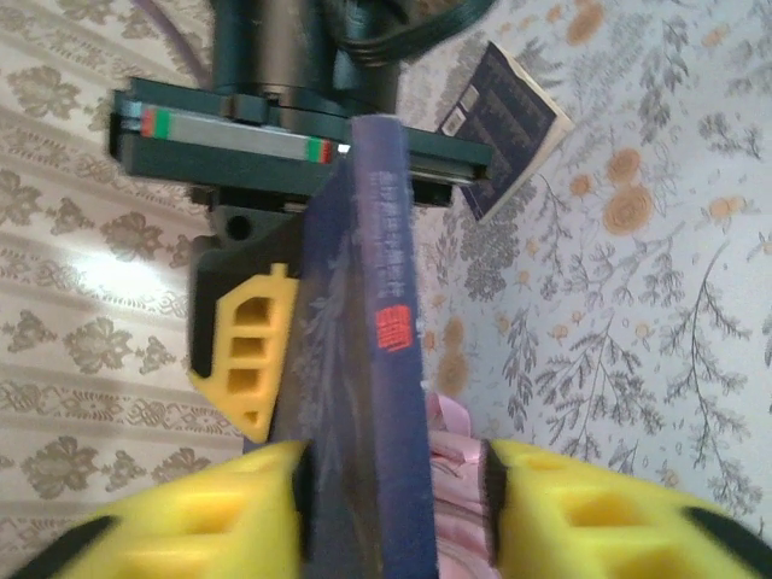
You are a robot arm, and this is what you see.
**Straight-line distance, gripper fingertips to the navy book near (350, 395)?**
0.9 in

